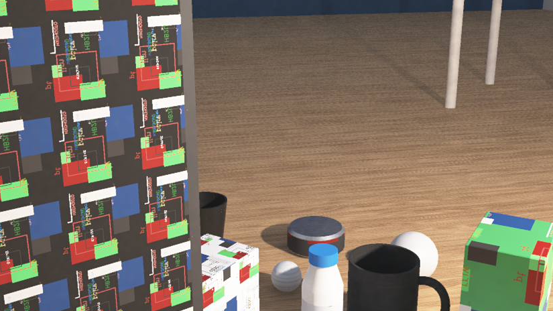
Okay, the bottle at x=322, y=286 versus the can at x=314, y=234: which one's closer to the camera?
The bottle is closer to the camera.
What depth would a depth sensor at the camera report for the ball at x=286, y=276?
85.4 centimetres from the camera.
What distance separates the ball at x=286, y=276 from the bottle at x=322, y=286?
roughly 17.4 centimetres
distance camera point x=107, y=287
Maybe 44.6 centimetres.
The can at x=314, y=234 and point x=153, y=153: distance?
Roughly 55.0 centimetres in a straight line.
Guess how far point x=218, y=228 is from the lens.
I'd say 95.5 centimetres.
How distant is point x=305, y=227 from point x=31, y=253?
Approximately 60.9 centimetres.
